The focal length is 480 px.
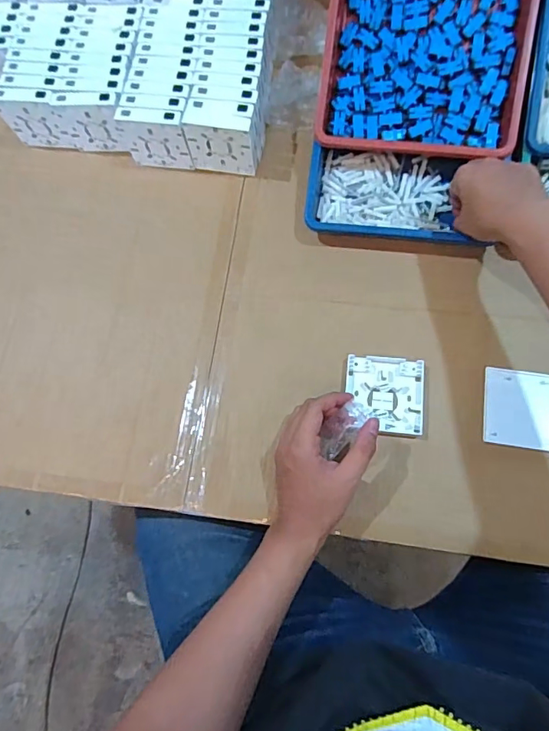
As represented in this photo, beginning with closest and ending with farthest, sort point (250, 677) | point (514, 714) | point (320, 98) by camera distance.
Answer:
point (514, 714) → point (250, 677) → point (320, 98)

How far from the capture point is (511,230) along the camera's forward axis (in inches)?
17.22

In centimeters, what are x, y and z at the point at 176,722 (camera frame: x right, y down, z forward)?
(-7.2, 26.2, 35.9)

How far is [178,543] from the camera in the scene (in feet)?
1.786

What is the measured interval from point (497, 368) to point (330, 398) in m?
0.203

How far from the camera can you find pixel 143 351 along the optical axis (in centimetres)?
59.8

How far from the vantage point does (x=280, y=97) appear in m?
0.670

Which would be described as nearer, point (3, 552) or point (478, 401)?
point (478, 401)

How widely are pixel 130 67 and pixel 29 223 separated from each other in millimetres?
256

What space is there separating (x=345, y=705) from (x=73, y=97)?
2.374 ft

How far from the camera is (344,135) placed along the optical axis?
58.4cm

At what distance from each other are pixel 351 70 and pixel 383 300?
0.942ft

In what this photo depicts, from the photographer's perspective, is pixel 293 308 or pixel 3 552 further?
pixel 3 552

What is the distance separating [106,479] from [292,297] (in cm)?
30.8

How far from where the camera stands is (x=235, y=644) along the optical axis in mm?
400

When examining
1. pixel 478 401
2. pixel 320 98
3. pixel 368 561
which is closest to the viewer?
pixel 478 401

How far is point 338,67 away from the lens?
0.580 metres

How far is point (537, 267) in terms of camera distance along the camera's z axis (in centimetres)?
41.3

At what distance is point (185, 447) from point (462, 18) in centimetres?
60.9

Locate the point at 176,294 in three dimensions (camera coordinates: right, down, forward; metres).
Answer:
(-0.127, -0.093, 0.618)

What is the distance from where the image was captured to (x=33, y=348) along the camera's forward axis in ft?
2.012

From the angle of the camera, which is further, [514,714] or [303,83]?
[303,83]

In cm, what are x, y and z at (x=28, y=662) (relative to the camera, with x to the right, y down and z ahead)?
(-58.8, 71.0, 116.9)
